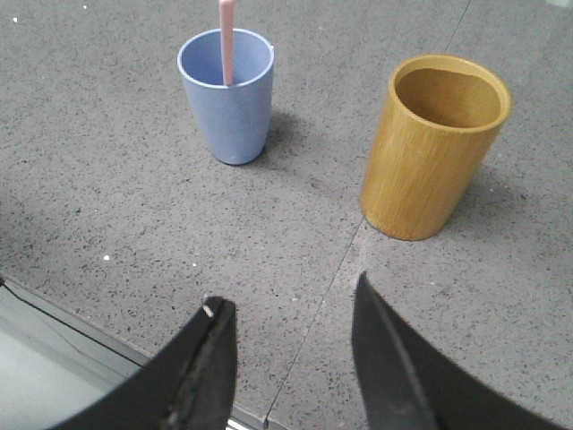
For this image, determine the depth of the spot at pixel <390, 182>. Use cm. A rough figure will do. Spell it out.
thirty-four centimetres
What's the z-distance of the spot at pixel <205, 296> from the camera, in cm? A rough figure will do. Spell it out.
thirty-five centimetres
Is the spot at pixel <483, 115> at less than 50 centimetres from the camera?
yes
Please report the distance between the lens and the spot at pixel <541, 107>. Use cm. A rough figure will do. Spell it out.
forty-eight centimetres
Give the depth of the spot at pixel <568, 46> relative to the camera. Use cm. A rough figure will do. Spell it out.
fifty-five centimetres
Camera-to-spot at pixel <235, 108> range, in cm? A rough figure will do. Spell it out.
thirty-six centimetres
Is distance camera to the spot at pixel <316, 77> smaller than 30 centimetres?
no
